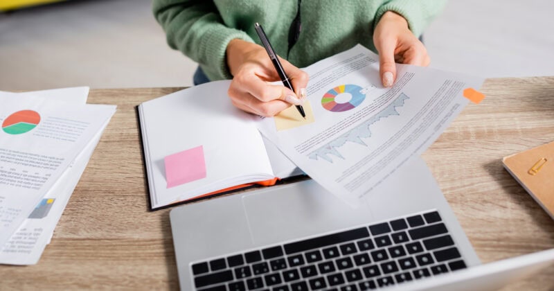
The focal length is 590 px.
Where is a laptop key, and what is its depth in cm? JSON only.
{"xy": [326, 240], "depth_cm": 66.6}
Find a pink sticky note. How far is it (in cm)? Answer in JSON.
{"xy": [185, 166], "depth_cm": 74.1}
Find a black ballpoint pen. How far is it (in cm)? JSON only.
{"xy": [276, 62], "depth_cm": 79.7}
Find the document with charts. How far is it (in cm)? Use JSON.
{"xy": [365, 120], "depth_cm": 75.2}
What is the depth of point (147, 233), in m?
0.70
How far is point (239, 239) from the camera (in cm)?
67.6
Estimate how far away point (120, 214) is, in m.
0.72
